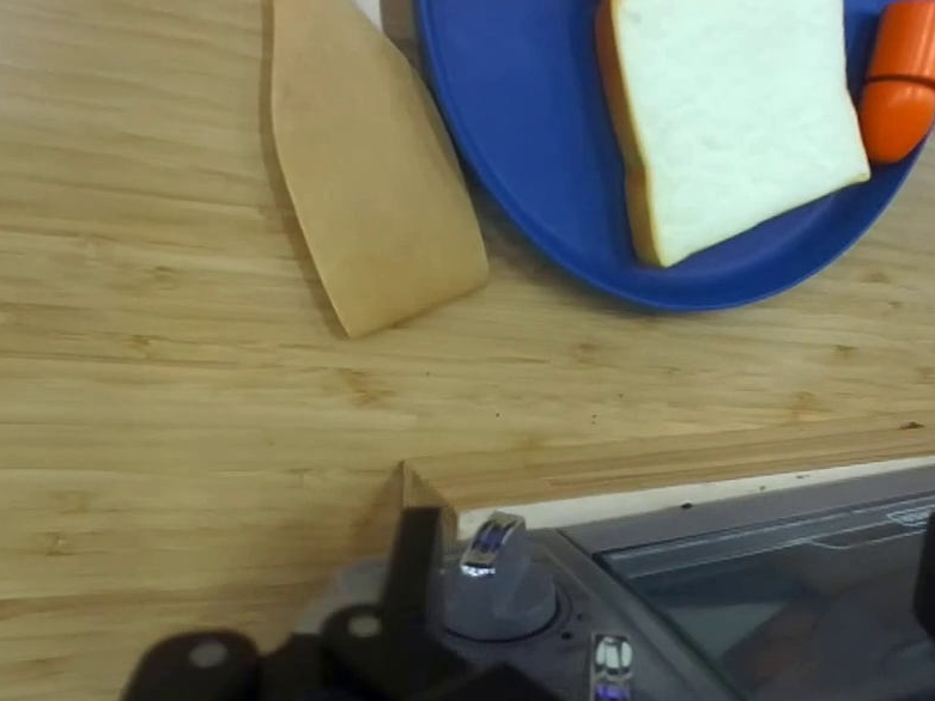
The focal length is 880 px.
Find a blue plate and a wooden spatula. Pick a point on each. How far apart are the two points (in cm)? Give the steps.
Blue plate: pixel (510, 58), depth ≈ 32.2 cm
Wooden spatula: pixel (362, 139), depth ≈ 30.2 cm
Offset in the image plane ≈ 6.2 cm
Depth offset = 32.2 − 30.2 = 2.0 cm
Distance = √(offset in the image plane² + depth offset²) = √(6.2² + 2.0²) = 6.5 cm
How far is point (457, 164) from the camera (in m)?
0.320
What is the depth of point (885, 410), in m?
0.449
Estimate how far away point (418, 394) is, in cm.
34.5
